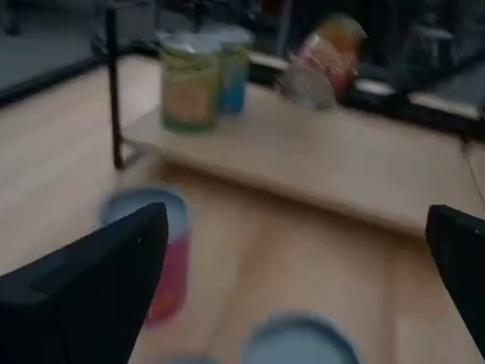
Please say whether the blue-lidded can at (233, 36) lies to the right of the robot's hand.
no
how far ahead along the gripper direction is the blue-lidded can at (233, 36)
15 inches along the approach axis.
